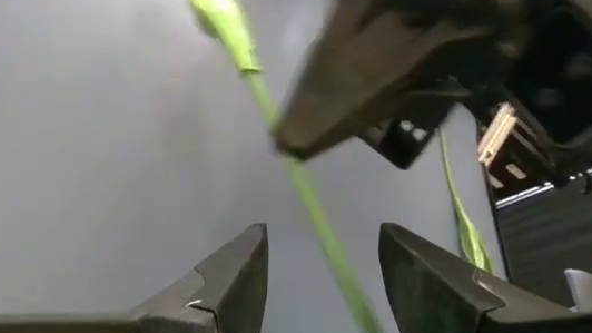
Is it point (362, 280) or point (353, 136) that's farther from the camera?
Point (362, 280)
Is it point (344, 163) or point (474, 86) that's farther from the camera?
Point (344, 163)
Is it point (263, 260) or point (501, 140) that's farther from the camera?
Point (501, 140)
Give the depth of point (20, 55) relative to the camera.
19.1 cm
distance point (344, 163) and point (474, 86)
18.6 cm
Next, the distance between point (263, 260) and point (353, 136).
6.1 cm
